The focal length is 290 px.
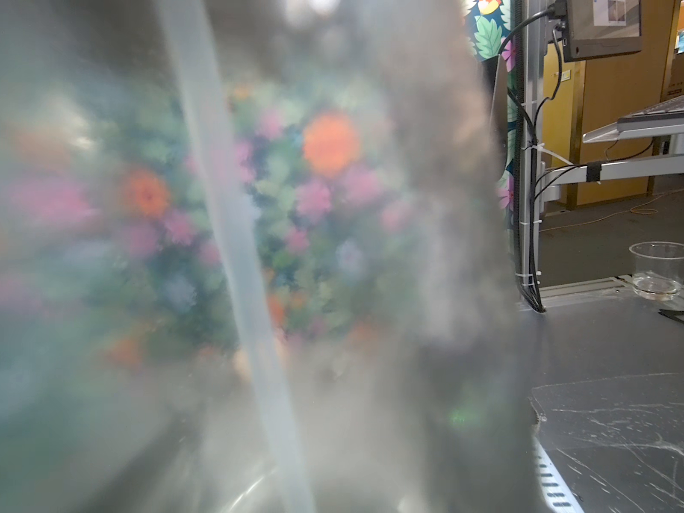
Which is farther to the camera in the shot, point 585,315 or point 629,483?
point 585,315

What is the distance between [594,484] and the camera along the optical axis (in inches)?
14.83

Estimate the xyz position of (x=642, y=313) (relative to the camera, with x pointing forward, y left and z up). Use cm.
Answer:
(66.2, -64.4, -11.6)

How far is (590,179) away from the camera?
0.627m

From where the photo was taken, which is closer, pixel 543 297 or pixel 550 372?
pixel 550 372

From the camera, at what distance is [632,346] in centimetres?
57.8

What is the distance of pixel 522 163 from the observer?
630mm

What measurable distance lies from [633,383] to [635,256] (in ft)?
1.198

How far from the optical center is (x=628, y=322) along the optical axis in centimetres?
64.6

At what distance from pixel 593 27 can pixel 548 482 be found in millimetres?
625

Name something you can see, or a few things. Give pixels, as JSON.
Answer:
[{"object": "dip tube", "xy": [246, 266]}]

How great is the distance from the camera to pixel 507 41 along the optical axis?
1.889 feet

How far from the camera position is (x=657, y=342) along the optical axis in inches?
22.75

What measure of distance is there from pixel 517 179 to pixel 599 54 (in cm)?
21.9

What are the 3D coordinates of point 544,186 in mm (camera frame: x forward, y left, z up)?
(646, -431, 140)

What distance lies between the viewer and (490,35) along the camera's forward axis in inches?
23.50

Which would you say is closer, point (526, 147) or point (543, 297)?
point (526, 147)

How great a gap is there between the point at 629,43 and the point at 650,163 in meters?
0.230
